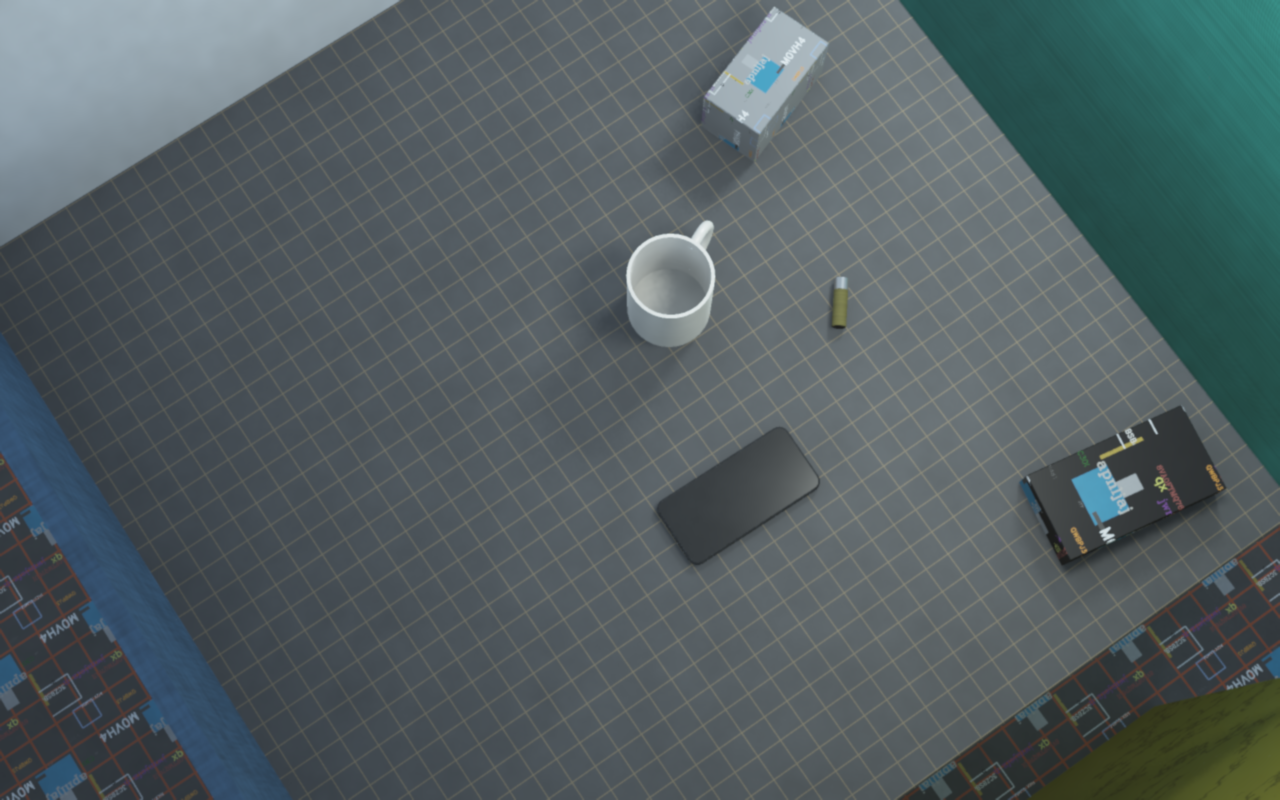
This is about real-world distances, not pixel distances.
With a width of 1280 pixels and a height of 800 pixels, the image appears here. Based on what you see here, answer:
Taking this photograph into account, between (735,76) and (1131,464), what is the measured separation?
1.749ft

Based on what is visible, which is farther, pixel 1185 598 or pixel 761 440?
pixel 1185 598

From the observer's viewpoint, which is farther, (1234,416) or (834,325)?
(1234,416)

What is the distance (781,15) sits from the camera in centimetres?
174.0

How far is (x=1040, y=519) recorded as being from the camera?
168.9 centimetres

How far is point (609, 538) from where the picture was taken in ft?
5.553

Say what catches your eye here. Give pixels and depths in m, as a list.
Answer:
- phone (738, 495): 1.694 m
- mug (671, 287): 1.747 m

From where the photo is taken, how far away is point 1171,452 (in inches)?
66.06

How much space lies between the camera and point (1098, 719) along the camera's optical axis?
251.5cm

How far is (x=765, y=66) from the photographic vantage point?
172.7 centimetres

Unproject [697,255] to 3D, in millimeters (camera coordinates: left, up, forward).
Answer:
(-55, 137, 1678)

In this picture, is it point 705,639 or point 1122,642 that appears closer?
point 705,639

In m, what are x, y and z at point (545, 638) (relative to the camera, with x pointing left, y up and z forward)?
(0.089, -0.226, 1.670)

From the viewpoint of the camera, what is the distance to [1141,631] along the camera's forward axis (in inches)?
100.19

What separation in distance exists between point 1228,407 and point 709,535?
0.919 meters

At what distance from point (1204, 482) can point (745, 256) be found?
19.33 inches

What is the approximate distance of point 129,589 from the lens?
1527mm

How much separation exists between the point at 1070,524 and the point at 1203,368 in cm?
71.0
